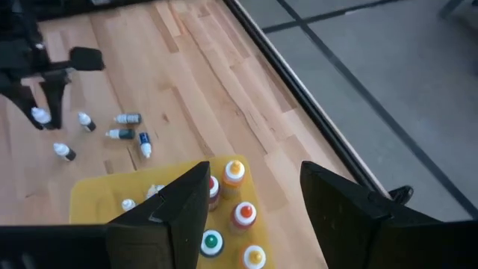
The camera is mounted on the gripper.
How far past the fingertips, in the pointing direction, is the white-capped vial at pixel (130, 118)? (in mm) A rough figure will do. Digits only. 337
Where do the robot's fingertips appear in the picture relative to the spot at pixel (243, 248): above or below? above
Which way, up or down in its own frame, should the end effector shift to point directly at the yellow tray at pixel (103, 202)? down
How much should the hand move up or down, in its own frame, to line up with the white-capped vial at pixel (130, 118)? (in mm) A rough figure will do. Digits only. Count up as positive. -78
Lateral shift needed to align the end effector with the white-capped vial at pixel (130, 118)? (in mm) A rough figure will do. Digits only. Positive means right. -211
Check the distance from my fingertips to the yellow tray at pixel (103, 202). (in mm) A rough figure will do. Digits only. 375
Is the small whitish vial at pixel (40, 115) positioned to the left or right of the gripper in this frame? left
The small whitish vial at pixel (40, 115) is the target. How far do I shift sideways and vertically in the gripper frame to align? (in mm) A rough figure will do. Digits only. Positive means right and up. -294, -43
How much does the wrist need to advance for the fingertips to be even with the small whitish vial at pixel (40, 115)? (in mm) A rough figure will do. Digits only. 236
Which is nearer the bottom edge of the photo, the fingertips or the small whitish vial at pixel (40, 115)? the fingertips
